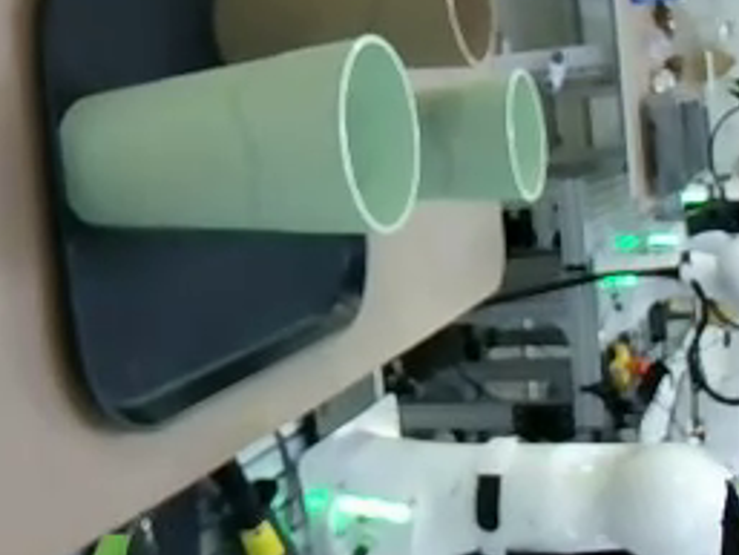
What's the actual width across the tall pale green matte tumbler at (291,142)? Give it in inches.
2.8

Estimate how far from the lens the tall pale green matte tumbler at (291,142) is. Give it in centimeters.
43.1

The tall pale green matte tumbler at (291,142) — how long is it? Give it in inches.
6.7

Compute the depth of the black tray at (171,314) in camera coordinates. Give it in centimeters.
56.6

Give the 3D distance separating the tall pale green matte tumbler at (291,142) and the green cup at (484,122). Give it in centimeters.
24.3

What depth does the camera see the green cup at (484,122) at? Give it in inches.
25.7

